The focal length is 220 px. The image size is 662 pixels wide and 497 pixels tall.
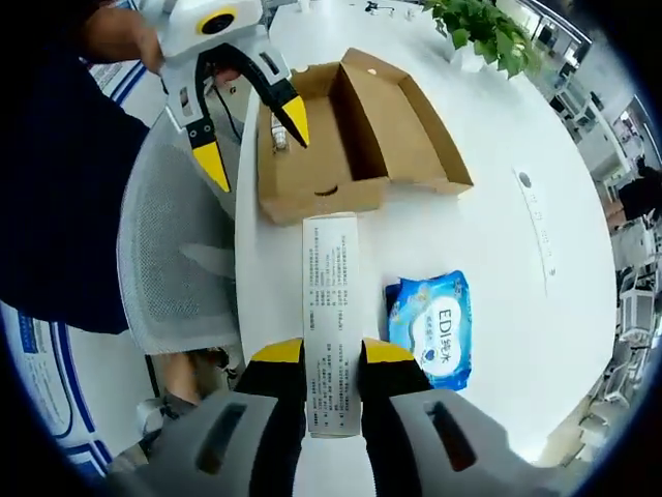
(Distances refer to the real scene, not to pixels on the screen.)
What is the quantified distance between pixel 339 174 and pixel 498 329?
372mm

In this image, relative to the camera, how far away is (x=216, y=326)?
26.1 centimetres

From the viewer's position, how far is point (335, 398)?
0.282 feet

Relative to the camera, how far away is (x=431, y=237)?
30.8cm

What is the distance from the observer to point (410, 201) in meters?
0.324

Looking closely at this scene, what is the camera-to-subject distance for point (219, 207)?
0.349 m

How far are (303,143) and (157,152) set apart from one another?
0.820 ft

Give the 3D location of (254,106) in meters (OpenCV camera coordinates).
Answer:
(-0.177, -0.318, 0.404)

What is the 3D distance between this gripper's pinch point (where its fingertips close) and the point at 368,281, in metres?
0.174

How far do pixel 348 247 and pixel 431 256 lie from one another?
0.241m

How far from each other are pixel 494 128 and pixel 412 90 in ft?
0.776

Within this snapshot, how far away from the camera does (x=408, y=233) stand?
0.311 metres

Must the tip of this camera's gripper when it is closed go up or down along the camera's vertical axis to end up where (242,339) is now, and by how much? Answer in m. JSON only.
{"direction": "down", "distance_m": 0.086}

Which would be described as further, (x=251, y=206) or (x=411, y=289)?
(x=251, y=206)

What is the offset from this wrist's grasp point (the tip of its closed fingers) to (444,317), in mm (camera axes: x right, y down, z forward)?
(133, 38, 115)

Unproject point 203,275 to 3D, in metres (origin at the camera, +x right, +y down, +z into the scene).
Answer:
(-0.187, 0.046, 0.276)

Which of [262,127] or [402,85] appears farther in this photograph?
[402,85]

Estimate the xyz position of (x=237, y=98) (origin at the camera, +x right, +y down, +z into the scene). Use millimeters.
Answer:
(-847, -1306, 1497)

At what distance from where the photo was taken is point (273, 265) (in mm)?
309

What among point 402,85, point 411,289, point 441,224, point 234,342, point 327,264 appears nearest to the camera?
point 327,264

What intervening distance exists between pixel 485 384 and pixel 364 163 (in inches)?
16.56

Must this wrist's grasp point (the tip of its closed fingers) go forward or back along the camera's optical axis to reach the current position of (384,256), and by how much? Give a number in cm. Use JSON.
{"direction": "forward", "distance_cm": 17.7}

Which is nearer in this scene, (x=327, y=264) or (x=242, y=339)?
(x=327, y=264)

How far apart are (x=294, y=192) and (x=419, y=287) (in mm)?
230

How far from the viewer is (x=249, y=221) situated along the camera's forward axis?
330mm

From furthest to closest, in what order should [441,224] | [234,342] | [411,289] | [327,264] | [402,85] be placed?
[402,85] > [441,224] > [234,342] > [411,289] > [327,264]

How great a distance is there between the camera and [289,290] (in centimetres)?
29.9
